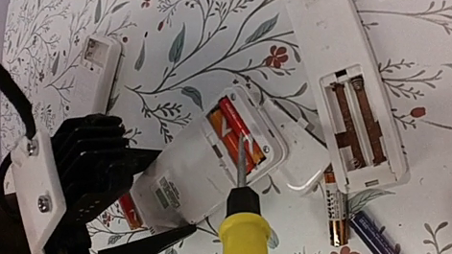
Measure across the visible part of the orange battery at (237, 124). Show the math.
Actual span ~ 4.4 cm
Edge pixels: (221, 99), (261, 161)
Apparent span = sqrt((261 - 221)**2 + (161 - 99)**2) = 74 px
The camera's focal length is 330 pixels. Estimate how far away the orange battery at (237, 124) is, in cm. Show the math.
Depth = focal length * actual span / apparent span = 330 * 4.4 / 74 = 19.6 cm
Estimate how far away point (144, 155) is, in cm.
22.6
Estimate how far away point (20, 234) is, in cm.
14.8
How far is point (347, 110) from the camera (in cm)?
16.8
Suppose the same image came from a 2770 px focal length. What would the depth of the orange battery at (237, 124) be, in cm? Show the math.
Depth = focal length * actual span / apparent span = 2770 * 4.4 / 74 = 164.7 cm
